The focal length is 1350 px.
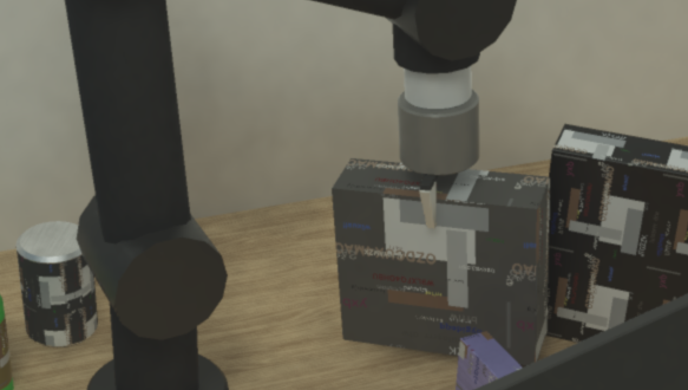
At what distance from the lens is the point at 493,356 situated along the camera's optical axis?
1.221 metres

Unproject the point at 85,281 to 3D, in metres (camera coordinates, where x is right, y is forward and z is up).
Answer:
(-0.257, 1.337, -0.086)

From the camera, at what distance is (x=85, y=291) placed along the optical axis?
4.403 ft

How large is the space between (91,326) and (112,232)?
26.7cm

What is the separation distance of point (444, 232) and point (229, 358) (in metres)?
0.256

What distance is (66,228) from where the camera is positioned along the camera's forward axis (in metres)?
1.350

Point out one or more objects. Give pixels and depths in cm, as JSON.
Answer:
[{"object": "box", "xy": [444, 262], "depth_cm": 130.2}, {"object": "can", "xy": [56, 285], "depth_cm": 131.7}]

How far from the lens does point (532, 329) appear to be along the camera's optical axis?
1.309 m

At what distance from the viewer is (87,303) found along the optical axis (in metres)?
1.351

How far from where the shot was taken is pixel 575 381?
684 millimetres

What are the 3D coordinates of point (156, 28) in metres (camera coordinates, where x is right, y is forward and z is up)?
(-0.145, 1.044, 0.128)

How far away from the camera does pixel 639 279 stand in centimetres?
133.7

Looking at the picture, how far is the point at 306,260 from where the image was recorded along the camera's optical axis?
151.3cm
